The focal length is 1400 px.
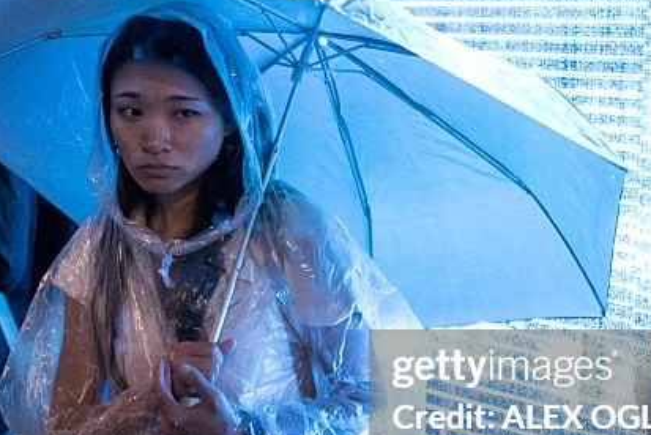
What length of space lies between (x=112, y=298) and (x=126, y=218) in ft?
0.44

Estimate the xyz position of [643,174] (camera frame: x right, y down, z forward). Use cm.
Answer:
(55, -8, 249)

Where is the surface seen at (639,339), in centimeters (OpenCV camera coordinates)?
(53, 21, 241)

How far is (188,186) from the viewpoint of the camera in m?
2.24

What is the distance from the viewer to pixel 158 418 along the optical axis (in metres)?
2.12

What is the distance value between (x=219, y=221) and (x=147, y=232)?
0.39 feet

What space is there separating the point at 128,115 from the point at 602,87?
0.89 meters

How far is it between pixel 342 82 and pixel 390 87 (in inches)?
3.6

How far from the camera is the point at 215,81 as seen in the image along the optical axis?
7.14 feet

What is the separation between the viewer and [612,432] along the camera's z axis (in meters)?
2.51

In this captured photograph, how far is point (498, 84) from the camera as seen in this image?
204 cm

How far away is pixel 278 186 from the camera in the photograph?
2251 mm

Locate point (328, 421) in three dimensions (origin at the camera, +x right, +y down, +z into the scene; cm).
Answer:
(0, 31, 216)

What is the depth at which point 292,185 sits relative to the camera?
2.39 m

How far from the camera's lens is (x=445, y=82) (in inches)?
86.2

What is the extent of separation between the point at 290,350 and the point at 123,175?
1.32 feet

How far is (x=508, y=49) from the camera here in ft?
8.75

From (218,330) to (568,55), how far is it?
90 cm
